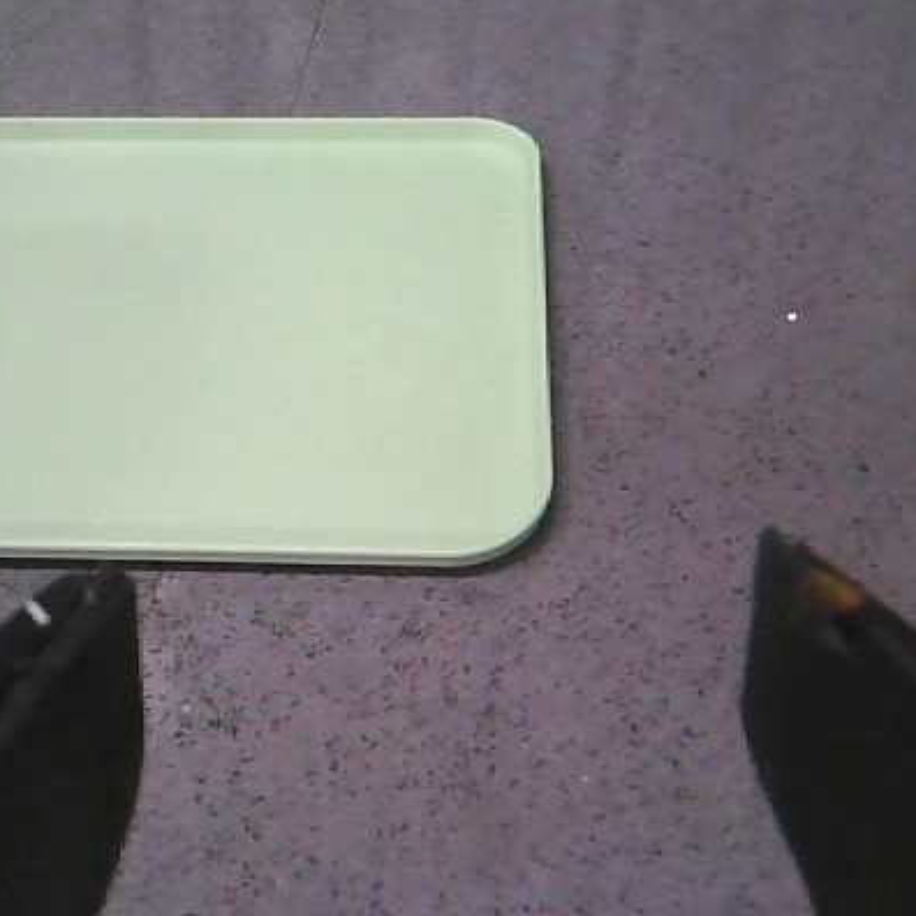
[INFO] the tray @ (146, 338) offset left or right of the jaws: 11.2 cm to the left.
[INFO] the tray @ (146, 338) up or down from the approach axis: Down.
